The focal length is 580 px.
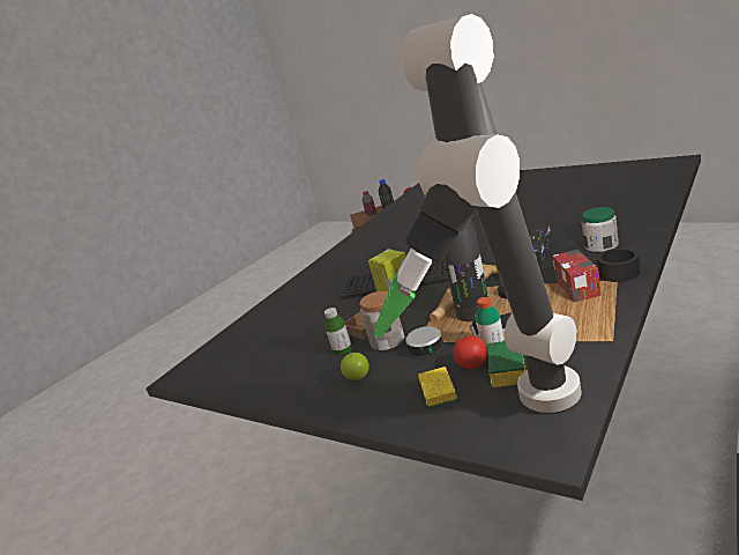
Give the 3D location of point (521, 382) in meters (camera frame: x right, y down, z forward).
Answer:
(0.290, 0.199, 1.098)

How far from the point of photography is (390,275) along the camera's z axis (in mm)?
1547

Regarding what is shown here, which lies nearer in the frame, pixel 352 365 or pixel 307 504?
pixel 352 365

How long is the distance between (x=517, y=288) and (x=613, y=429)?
60.62 inches

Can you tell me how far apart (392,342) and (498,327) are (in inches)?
10.46

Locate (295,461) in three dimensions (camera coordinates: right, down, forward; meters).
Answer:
(-0.327, 0.808, 2.524)

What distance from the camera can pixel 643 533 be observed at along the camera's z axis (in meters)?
1.79

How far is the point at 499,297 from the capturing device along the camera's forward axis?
148.9 cm

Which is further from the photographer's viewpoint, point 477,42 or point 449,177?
point 477,42

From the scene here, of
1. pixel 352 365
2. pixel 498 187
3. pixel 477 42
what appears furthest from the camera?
pixel 352 365

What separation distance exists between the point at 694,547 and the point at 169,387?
1586 millimetres

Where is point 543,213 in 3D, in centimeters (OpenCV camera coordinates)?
(58.4, -21.6, 193.6)

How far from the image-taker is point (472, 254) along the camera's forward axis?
1351 mm

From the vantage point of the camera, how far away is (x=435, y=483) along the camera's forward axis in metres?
2.20

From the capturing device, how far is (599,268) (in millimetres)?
1433

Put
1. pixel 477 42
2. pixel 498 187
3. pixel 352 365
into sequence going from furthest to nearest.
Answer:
1. pixel 352 365
2. pixel 477 42
3. pixel 498 187

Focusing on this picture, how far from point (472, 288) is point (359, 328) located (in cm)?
30.7

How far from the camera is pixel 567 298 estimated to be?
1396mm

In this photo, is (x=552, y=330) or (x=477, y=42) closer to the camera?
(x=477, y=42)

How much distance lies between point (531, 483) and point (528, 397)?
171 millimetres

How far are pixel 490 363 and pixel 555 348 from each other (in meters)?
0.20

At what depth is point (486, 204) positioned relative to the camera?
68.9 centimetres

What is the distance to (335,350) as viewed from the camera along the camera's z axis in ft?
4.71
